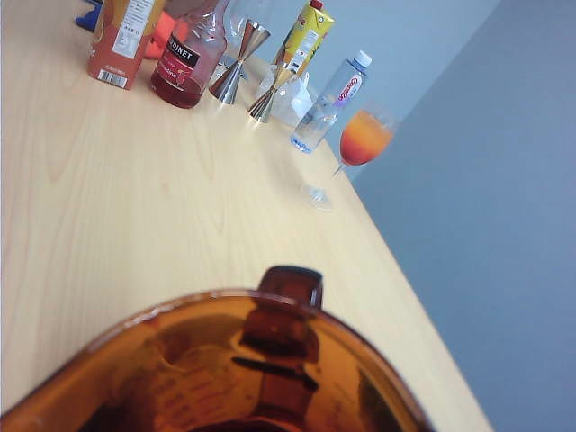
Out of the point at (123,60) and the point at (325,35), closest to the camera is the point at (123,60).
From the lens, the point at (28,230) is about 0.38 metres away.
Of the point at (515,277) and the point at (492,102), the one farther from the camera is the point at (492,102).
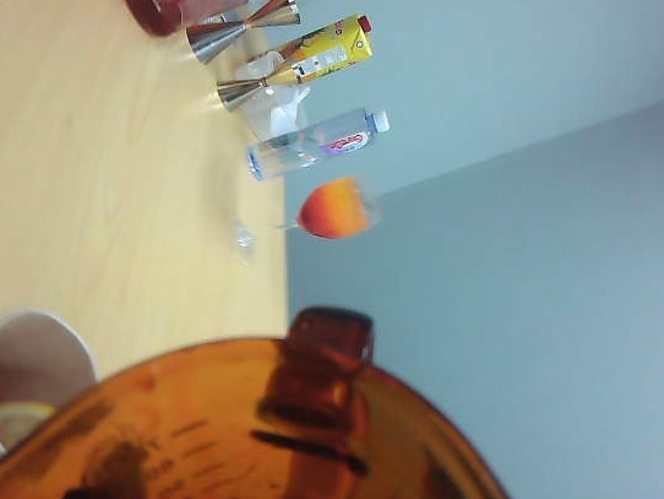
Out of the point at (540,459) and the point at (71,373), closest to the camera is the point at (71,373).
From the lens, the point at (660,478) is about 1.46 metres away.
Of the point at (299,5) and the point at (59,19), the one farther from the camera is the point at (299,5).
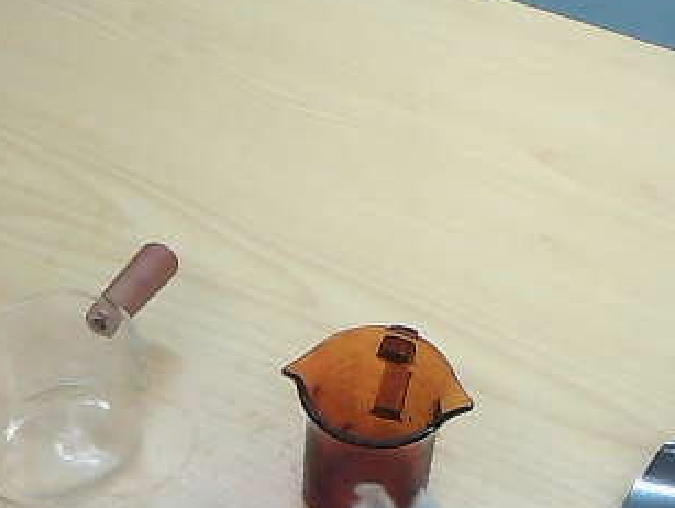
From the lens, the point at (656,344) is about 0.49 metres away.
Of the point at (673,9) and the point at (3,311), the one farther from the camera is the point at (673,9).
